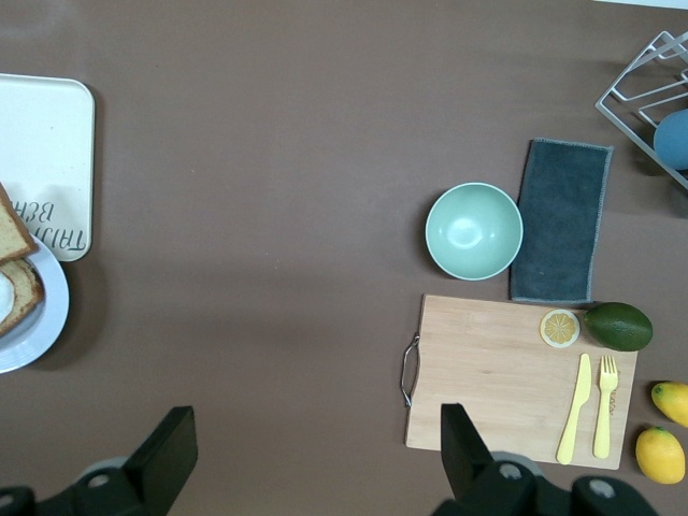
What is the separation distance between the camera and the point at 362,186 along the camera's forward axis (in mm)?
614

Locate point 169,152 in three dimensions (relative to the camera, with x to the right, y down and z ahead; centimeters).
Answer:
(-26.2, -15.9, 61.2)

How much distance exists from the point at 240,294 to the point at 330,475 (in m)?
0.32

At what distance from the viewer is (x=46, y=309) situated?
0.59 meters

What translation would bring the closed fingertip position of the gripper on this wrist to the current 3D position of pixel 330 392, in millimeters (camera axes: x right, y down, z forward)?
(-13, 144, 473)

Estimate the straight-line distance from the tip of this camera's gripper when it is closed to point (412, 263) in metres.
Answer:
0.47

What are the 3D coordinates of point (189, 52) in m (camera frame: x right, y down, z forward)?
(-0.228, -0.302, 0.601)

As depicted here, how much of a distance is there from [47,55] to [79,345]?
0.43 metres

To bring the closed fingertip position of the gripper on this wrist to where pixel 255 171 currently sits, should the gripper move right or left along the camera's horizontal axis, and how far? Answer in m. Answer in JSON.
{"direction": "left", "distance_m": 0.123}

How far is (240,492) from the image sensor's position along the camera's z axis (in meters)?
0.65

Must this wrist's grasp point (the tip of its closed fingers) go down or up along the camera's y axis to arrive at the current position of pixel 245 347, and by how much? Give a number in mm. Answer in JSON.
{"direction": "down", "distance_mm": 74}

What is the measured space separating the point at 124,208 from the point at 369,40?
43.8 cm

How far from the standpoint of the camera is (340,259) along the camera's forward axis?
622 mm

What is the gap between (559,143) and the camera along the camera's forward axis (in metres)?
0.60

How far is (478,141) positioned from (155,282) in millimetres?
526

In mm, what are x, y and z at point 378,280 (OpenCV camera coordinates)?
(49, 30, 624)

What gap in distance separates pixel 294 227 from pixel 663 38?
1.962ft

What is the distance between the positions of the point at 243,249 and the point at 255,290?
0.209ft

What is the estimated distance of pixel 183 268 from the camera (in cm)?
62.4

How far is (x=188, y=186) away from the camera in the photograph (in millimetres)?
615

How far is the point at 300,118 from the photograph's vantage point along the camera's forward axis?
607mm

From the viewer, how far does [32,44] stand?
23.69 inches
